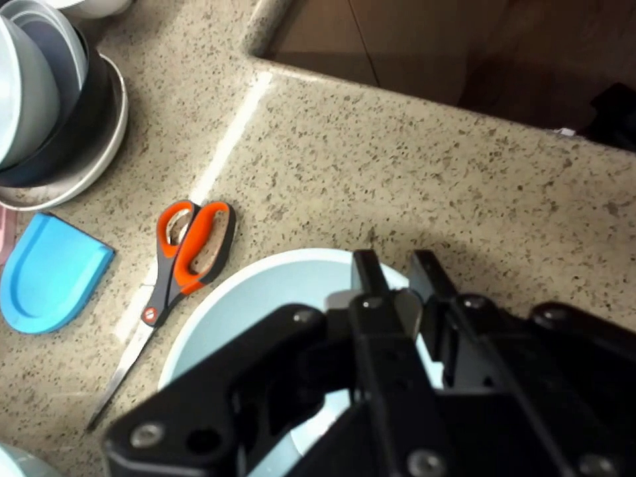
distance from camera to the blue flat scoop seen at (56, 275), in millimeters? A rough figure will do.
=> Around 448mm
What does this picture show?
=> A black gripper reaches over a pale blue round dish on a speckled countertop, with household items lying nearby.
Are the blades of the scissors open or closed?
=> Closed
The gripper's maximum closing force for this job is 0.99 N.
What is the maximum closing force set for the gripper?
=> The maximum closing force is 0.99 N.
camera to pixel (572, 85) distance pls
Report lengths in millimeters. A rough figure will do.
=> Around 1246mm
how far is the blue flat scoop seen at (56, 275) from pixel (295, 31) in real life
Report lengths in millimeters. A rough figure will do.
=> Around 361mm
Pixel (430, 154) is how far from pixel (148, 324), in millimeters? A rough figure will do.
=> Around 261mm
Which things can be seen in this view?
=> There are scissors, a blue flat scraper-like item, a pale blue round dish, some stacked bowls and a black gripper on a speckled counter.
